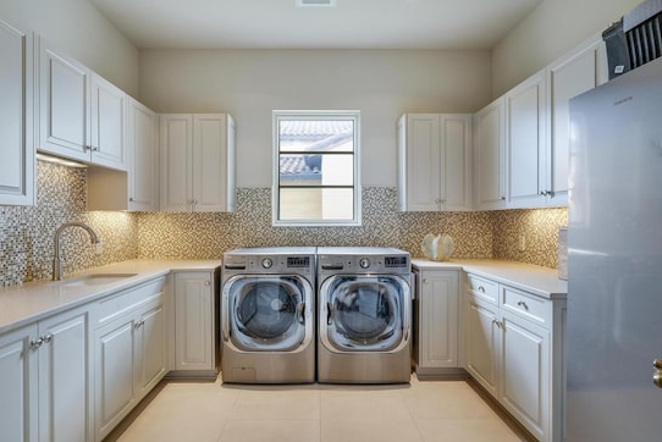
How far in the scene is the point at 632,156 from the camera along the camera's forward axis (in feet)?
3.69

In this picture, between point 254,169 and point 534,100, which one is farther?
point 254,169

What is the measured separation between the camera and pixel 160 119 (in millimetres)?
3028

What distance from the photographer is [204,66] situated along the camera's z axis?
130 inches

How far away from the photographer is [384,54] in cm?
337

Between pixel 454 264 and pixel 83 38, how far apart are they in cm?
323

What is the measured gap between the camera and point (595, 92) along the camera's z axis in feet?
4.16

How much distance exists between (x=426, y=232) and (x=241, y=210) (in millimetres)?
1755

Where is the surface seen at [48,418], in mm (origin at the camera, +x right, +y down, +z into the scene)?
(-1172, 816, 1452)

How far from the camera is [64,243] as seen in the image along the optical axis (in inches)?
92.5

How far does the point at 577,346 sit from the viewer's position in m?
1.40

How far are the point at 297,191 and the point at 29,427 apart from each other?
8.34 feet

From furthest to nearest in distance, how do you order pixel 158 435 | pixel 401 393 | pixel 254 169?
pixel 254 169, pixel 401 393, pixel 158 435

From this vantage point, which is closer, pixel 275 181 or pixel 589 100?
pixel 589 100

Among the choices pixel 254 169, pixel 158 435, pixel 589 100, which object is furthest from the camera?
pixel 254 169

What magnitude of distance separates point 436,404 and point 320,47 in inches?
121

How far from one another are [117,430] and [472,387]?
7.90 ft

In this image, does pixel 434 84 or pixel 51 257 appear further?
pixel 434 84

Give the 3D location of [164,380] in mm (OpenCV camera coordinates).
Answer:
(-1292, 1231, 2736)

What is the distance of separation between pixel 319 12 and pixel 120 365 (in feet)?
9.03

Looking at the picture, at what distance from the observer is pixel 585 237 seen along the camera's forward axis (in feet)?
4.37

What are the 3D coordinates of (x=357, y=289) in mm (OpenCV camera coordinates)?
(197, 526, 2742)

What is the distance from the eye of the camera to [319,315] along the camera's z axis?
107 inches
